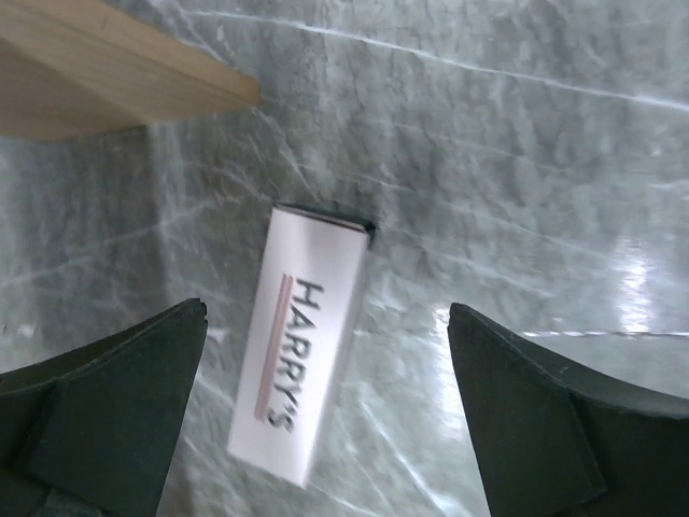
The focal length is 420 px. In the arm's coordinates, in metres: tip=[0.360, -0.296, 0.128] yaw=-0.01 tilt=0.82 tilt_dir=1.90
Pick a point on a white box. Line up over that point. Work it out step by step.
White box: at (312, 269)
Where the gripper would land: (397, 268)
Gap right in the image ~ -0.040 m
Gap up in the image ~ 0.003 m
Image right, in the arm's axes = (cos(yaw), sin(yaw)) = (cos(-0.01), sin(-0.01)) = (1.000, -0.010)
Image up, in the arm's axes = (-sin(yaw), cos(yaw)) = (0.010, 1.000)
Move = gap right * image right + gap up * image up = -0.040 * (1.000, -0.010) + 0.003 * (0.010, 1.000) = (-0.040, 0.003) m
New position = tip + move = (0.360, -0.296) + (-0.040, 0.003) = (0.320, -0.293) m
Distance to move = sqrt((-0.040)**2 + 0.003**2) = 0.040 m
Already lined up (within 0.02 m)? 0.040 >= 0.02, so no
